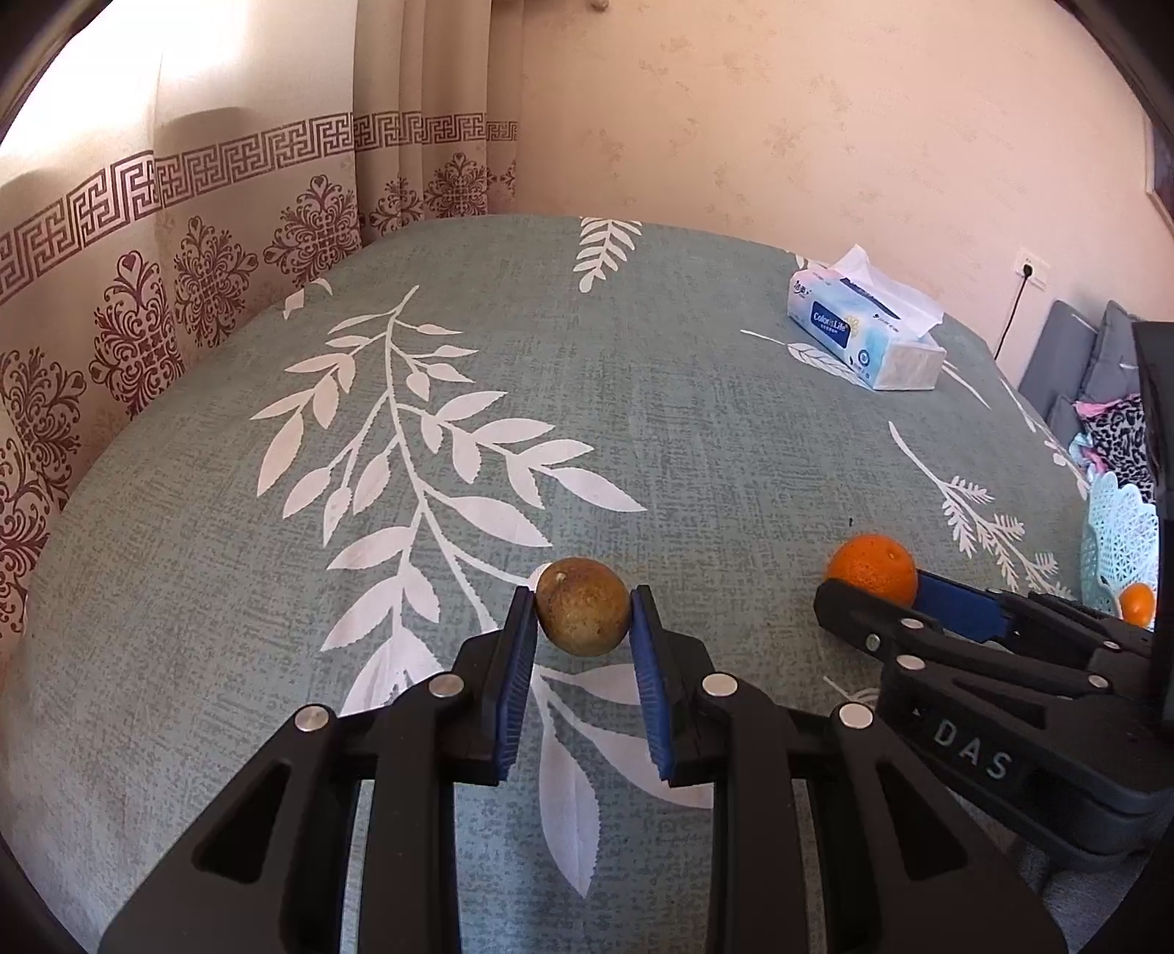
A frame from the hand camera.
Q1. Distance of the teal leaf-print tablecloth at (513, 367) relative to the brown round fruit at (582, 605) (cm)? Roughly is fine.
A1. 18 cm

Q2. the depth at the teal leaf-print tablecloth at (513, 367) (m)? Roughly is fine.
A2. 0.25 m

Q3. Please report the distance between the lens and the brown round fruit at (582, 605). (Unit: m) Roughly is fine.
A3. 0.11 m

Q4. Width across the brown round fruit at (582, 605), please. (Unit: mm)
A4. 24 mm

